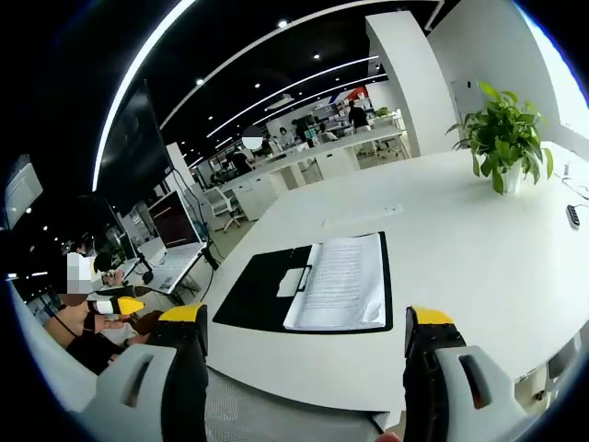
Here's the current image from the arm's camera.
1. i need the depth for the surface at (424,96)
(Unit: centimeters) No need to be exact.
183 cm
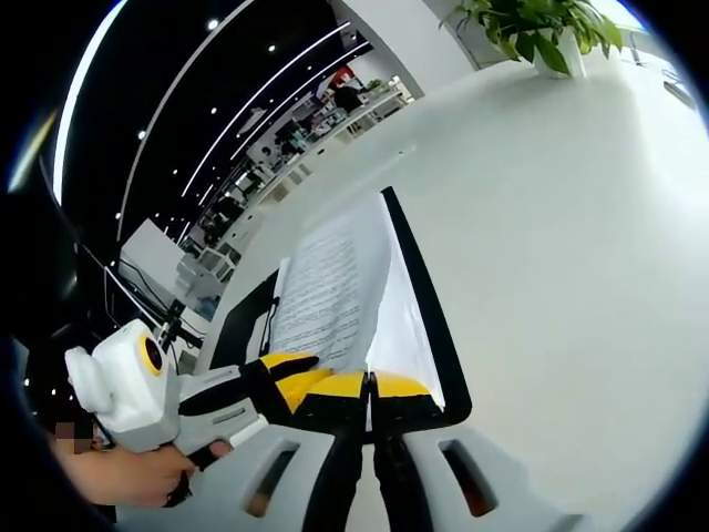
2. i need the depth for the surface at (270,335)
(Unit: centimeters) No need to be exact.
27 cm
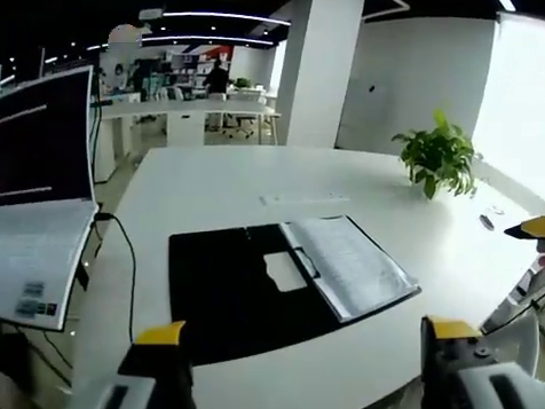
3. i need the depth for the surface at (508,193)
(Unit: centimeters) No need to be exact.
144 cm
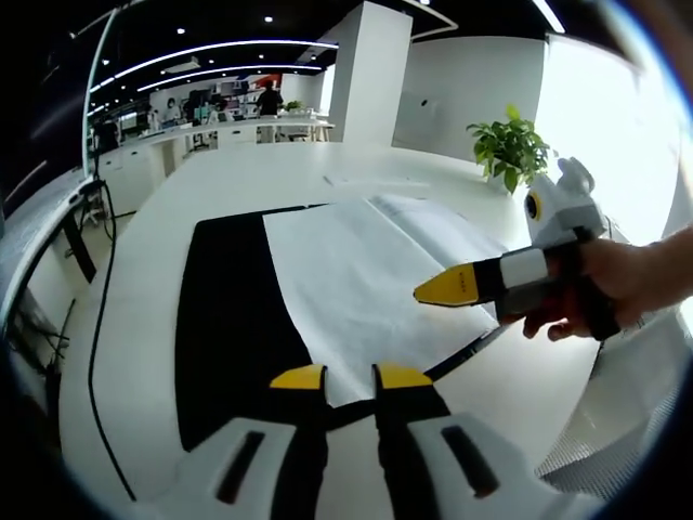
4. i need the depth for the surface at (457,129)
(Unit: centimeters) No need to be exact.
239 cm
